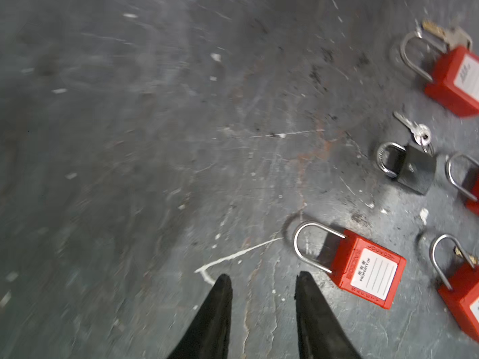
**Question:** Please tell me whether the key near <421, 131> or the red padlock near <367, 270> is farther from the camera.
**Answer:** It's the key.

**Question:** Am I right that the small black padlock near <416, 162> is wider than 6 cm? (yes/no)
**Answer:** no

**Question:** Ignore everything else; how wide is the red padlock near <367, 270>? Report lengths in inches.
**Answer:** Close to 1.5 in.

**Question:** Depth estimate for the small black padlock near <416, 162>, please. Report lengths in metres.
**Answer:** The small black padlock near <416, 162> sits about 0.188 m away.

